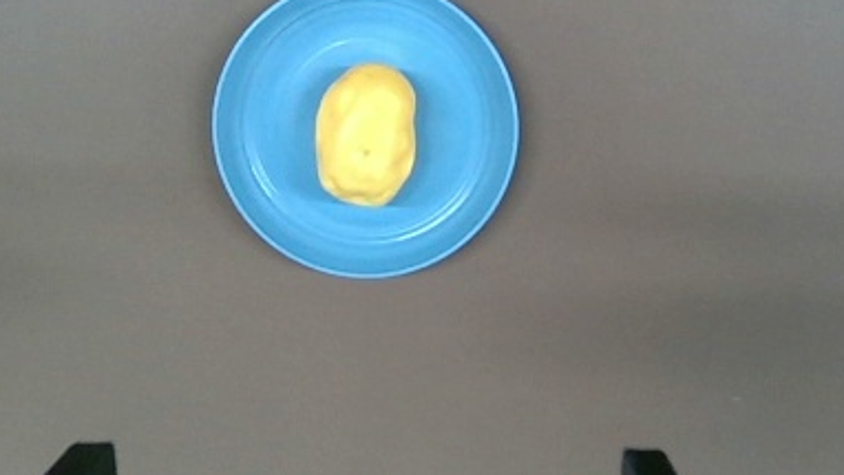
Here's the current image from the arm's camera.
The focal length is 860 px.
Operator: If someone subtracted the length of the blue plate near (347, 20) from the length of the yellow potato and got a positive number, did they make an error?
Robot: Yes
Operator: Which would be harder to squeeze onto a nearly full shelf, the blue plate near (347, 20) or the yellow potato?
Robot: The blue plate
